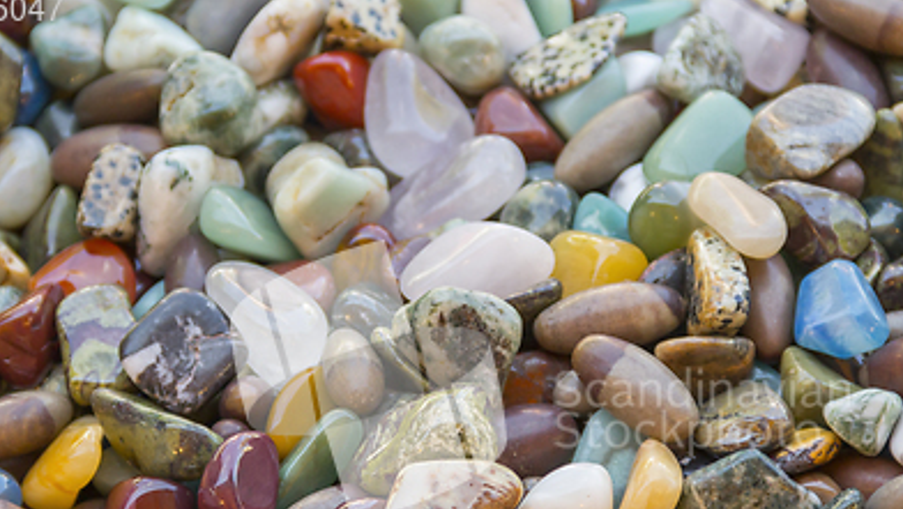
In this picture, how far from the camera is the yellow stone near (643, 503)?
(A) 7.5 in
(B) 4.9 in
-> A
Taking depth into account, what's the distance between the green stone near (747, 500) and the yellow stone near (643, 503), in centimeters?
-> 1.8 cm.
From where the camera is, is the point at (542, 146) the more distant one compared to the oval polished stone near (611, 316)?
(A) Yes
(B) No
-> A
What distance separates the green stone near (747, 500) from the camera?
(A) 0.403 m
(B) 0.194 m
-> B
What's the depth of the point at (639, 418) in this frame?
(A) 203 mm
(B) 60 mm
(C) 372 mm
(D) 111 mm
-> A
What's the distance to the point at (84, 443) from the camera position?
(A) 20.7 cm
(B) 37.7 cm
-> A
